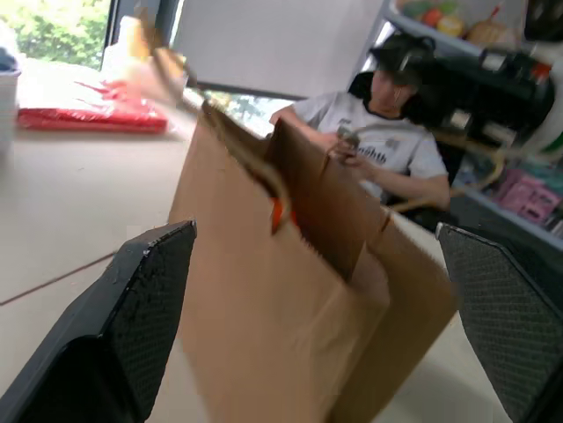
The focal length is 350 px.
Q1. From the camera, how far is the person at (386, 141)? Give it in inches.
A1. 45.7 inches

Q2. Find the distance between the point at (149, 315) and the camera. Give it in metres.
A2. 0.069 metres

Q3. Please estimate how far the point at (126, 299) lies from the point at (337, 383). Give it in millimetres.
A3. 98 millimetres

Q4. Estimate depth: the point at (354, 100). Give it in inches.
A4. 47.3 inches

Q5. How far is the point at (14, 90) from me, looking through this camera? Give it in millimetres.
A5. 332 millimetres

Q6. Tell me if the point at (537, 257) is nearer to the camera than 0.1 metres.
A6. Yes

